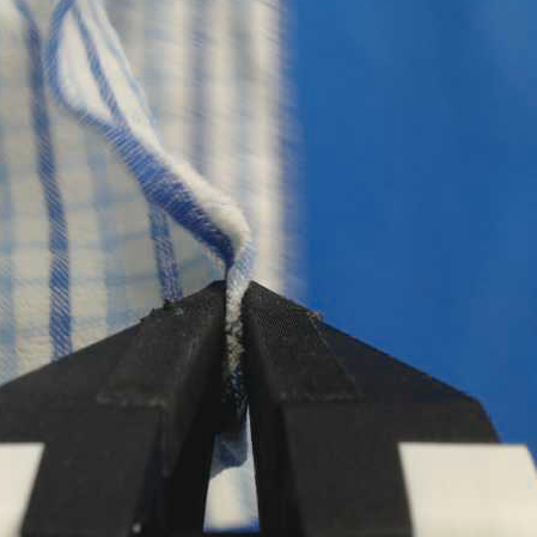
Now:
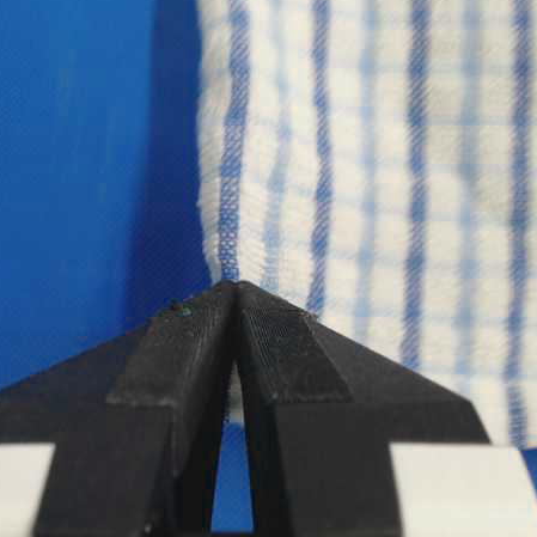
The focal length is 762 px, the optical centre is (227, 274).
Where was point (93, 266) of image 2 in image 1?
out of view
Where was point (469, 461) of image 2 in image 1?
on the gripper
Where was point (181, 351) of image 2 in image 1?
on the gripper
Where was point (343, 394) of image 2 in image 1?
on the gripper
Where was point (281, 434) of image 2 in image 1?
on the gripper
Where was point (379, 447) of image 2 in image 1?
on the gripper
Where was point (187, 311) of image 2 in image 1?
on the gripper
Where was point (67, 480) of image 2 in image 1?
on the gripper
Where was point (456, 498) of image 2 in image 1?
on the gripper
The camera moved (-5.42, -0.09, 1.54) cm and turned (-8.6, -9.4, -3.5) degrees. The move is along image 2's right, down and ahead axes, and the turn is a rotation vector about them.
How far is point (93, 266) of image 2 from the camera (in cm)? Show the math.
Same point in image 1: out of view, so can't triangulate
Depth by eye ≈ 21.1 cm
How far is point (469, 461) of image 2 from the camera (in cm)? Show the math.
Same point in image 1: it moves with the camera, so can't triangulate
Depth by eye ≈ 8.6 cm
